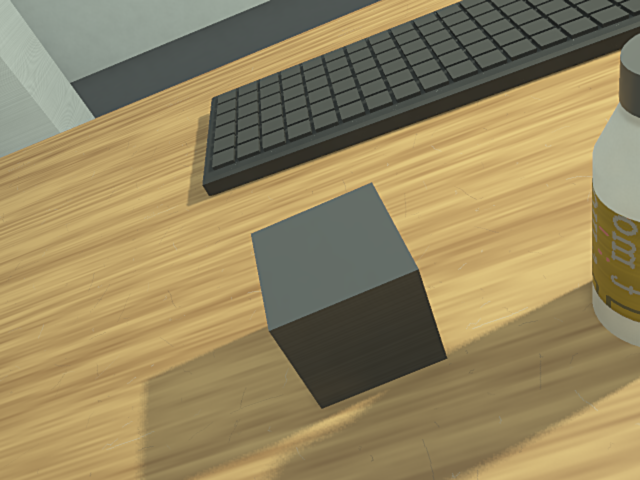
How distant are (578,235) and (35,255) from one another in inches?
14.43

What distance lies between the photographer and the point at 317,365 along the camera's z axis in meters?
0.207

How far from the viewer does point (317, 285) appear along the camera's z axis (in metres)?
0.196

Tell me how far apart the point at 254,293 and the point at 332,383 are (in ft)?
0.292

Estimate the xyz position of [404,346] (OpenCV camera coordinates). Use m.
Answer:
(0.033, 0.042, 0.211)

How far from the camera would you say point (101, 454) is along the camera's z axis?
248 mm

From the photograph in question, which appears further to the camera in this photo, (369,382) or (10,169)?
(10,169)

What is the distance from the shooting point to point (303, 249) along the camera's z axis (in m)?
0.213

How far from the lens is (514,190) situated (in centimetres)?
27.8

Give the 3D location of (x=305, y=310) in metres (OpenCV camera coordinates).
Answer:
(-0.005, 0.025, 0.190)

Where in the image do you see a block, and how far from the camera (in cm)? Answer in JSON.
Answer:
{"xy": [345, 297], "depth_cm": 18.7}

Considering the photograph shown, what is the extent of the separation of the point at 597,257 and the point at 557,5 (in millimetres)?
249

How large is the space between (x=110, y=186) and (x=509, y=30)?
0.326 meters

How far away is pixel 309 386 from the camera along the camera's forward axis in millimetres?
214

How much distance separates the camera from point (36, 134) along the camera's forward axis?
135.6 centimetres

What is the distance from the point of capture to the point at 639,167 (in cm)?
15.0

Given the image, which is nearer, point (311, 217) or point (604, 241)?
point (604, 241)

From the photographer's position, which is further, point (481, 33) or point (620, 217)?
point (481, 33)
